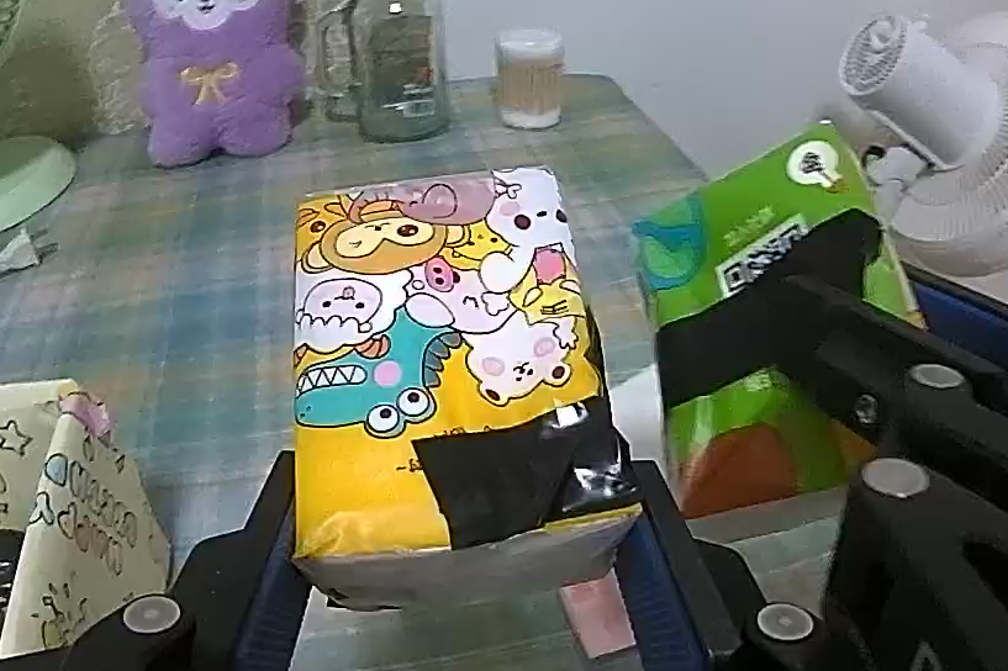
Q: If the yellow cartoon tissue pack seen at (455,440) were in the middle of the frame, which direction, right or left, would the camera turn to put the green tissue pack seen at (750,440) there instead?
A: right
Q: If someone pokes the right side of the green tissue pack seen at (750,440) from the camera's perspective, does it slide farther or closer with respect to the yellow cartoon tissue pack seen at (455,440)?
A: closer
